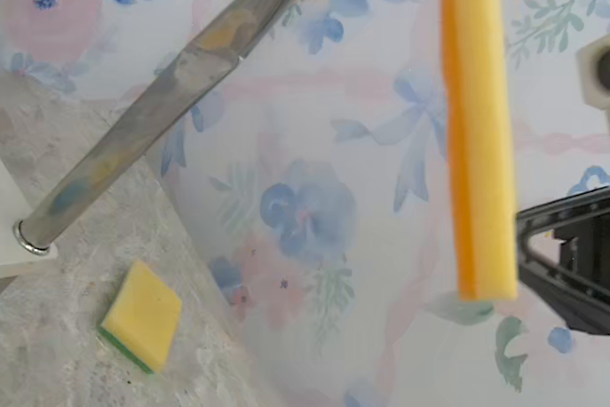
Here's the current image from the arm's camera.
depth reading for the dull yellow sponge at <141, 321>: 60 cm.
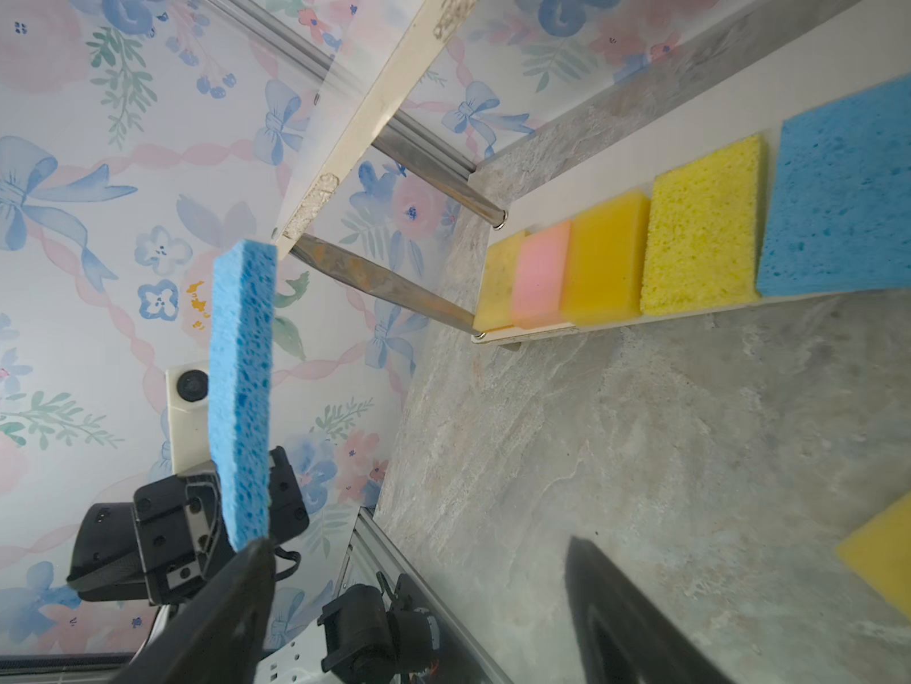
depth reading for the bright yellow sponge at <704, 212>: 30 cm.
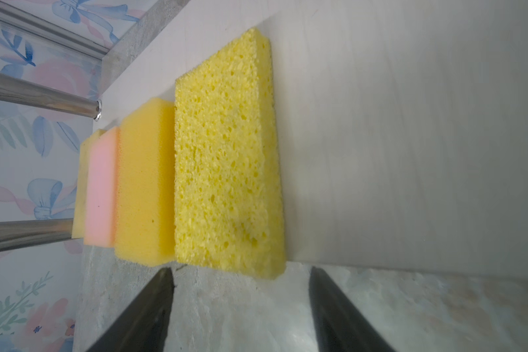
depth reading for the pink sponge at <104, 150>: 21 cm.
